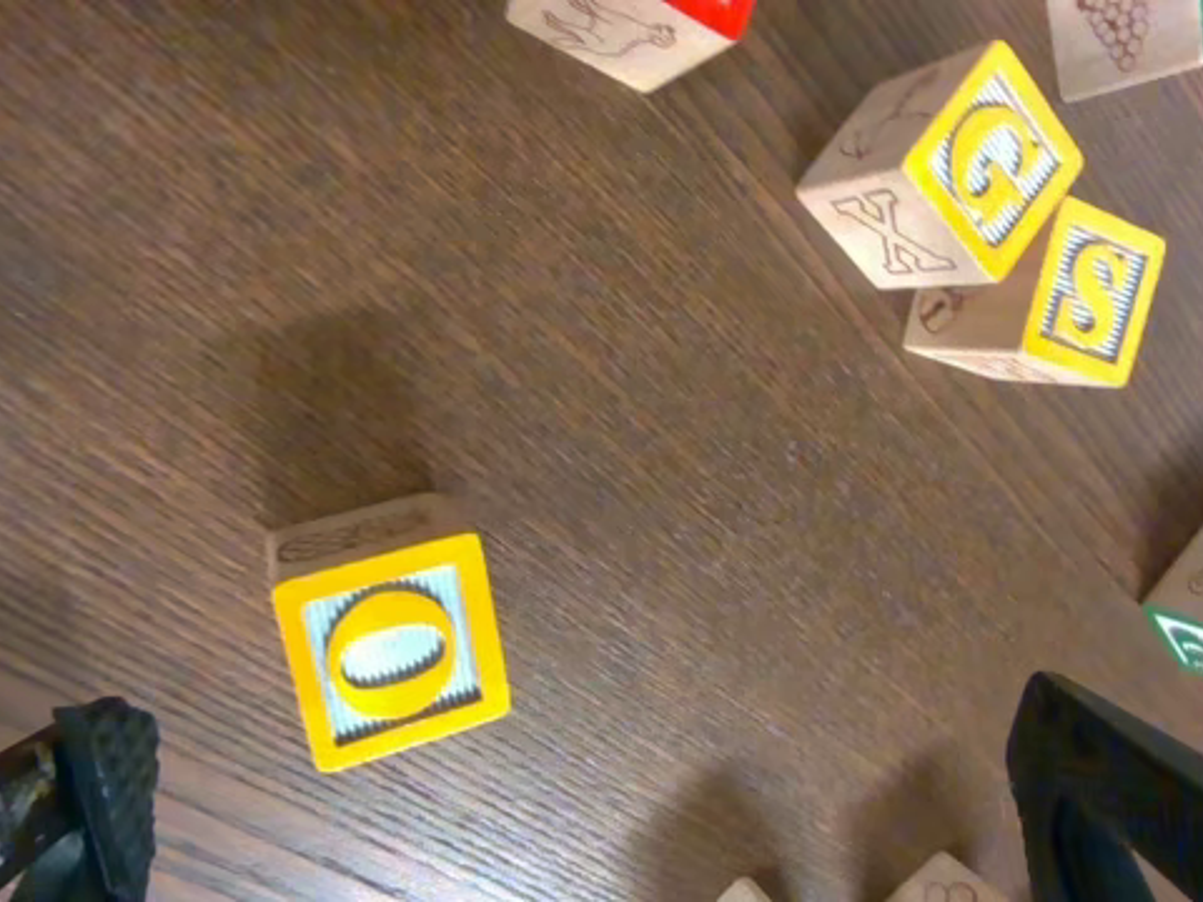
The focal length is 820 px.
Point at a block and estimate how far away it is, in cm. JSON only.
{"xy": [933, 189], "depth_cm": 14.0}
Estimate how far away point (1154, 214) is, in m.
0.201
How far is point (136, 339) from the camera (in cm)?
13.0
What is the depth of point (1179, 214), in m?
0.204
